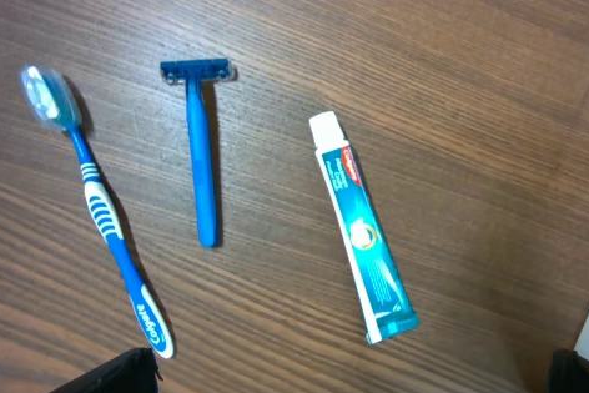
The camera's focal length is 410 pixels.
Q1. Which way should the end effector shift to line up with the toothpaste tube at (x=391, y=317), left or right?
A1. For the toothpaste tube at (x=391, y=317), it's right.

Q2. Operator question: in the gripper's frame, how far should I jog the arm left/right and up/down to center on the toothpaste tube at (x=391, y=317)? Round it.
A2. It's 0.02 m to the right and 0.09 m down.

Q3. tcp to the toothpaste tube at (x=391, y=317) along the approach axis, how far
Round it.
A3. Roughly 0.13 m.

